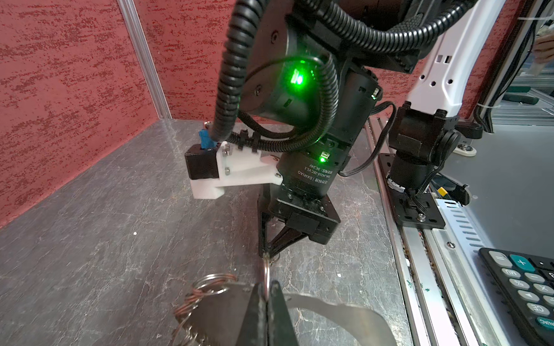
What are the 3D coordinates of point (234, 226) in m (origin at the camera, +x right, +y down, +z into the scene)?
(-0.076, 0.088, 0.374)

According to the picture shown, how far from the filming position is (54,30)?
46.7 cm

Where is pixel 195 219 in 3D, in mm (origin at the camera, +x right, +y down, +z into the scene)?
(-152, 80, 391)

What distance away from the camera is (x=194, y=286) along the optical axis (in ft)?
0.933

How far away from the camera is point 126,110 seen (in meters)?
0.665

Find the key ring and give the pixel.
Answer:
[208,288]

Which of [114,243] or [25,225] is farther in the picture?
[25,225]

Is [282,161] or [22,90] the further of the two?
[22,90]

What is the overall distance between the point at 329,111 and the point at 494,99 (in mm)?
692

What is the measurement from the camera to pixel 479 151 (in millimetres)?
515

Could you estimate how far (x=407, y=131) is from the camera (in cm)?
34.6

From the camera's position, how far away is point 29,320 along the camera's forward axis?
0.867ft

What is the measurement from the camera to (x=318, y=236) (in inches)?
7.83

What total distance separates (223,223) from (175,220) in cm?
9.4

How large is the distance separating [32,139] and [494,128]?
112.3 cm

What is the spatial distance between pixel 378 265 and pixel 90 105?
75.9 cm

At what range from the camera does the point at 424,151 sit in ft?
1.099

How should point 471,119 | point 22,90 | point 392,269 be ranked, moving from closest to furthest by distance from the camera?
point 392,269, point 22,90, point 471,119
